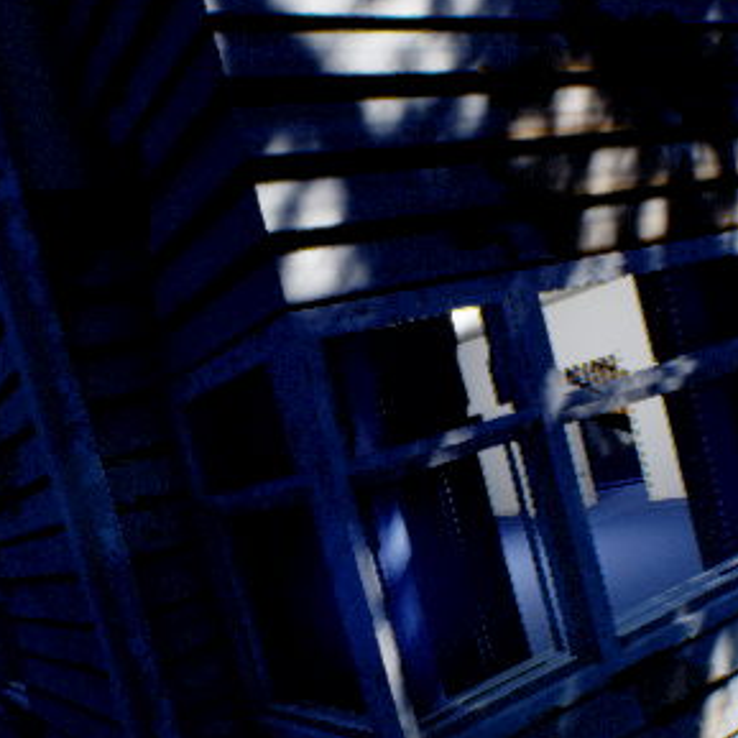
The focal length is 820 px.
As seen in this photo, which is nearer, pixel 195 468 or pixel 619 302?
pixel 195 468

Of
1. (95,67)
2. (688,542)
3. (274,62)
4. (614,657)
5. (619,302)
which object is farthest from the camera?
(619,302)

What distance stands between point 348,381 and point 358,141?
817 mm

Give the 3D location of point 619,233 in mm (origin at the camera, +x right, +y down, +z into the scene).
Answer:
(995, -509, 3783)

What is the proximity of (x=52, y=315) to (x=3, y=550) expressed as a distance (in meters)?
1.92

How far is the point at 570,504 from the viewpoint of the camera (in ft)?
10.7

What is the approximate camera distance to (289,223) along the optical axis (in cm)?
280

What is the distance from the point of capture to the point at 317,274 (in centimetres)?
282

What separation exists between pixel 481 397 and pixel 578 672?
12.3 metres

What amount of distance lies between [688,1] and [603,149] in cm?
103

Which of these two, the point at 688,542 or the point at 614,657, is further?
the point at 688,542

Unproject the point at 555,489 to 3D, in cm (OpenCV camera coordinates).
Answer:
(70, 48, 326)

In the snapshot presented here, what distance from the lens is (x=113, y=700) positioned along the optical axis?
332 cm

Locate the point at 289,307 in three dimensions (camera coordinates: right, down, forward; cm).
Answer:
(-27, -18, 273)

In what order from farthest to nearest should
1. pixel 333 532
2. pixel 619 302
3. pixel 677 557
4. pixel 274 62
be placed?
pixel 619 302 → pixel 677 557 → pixel 274 62 → pixel 333 532

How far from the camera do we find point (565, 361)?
13.9 m

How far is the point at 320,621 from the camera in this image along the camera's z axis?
340cm

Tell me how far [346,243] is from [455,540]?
4.35ft

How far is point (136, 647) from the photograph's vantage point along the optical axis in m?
3.13

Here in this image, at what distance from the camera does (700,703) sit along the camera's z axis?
3483 millimetres

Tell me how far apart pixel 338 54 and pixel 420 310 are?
2.97 feet

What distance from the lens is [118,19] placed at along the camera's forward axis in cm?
328

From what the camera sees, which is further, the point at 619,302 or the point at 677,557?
the point at 619,302
